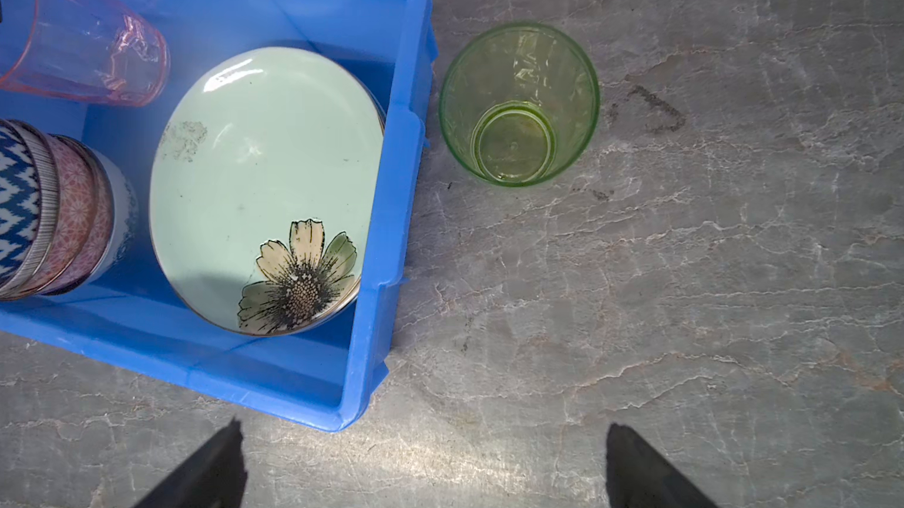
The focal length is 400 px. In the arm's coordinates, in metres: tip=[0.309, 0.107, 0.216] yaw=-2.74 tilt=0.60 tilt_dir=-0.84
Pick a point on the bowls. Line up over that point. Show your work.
Bowls: pixel (7, 202)
Going straight down, the gripper lands at: (480, 325)
Offset right in the picture ≈ -0.265 m
Offset up in the picture ≈ 0.076 m
Picture right, in the arm's axes = (cos(yaw), sin(yaw)) = (cos(-2.74), sin(-2.74)) = (-0.920, -0.391)
Picture up, in the arm's axes = (-sin(yaw), cos(yaw)) = (0.391, -0.920)
Move = offset right × picture right + offset up × picture up = -0.265 × (-0.920, -0.391) + 0.076 × (0.391, -0.920) = (0.274, 0.034) m
New position = tip + move = (0.309, 0.107) + (0.274, 0.034) = (0.583, 0.141) m
Length of the move = √(0.274² + 0.034²) = 0.276 m
Lined up to begin with (within 0.02 m)? 0.276 ≥ 0.02, so no
